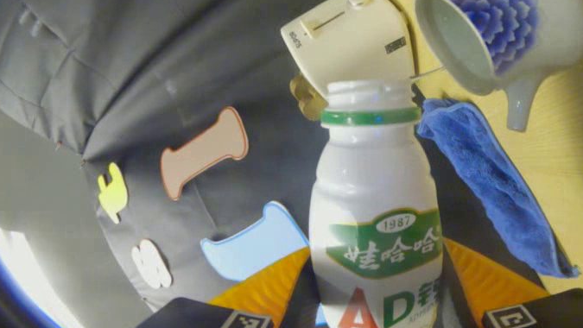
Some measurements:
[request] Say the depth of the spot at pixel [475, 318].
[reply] The camera is 0.064 m from the spot at pixel [475, 318].
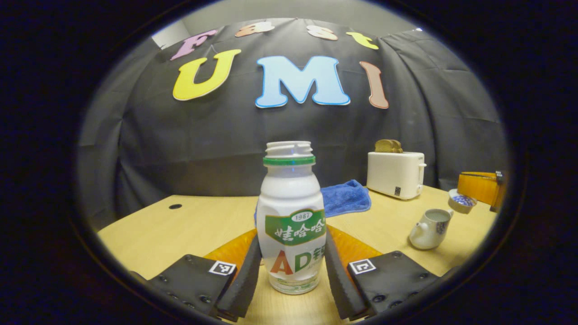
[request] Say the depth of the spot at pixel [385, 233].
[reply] The camera is 0.227 m from the spot at pixel [385, 233].
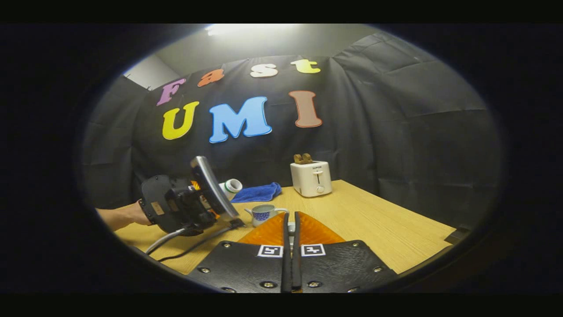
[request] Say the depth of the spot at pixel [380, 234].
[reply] The camera is 0.186 m from the spot at pixel [380, 234].
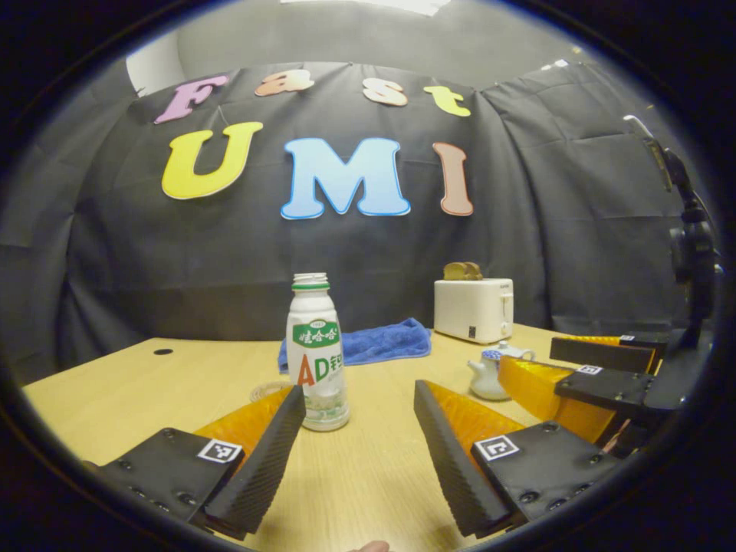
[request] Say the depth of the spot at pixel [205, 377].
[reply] The camera is 0.363 m from the spot at pixel [205, 377].
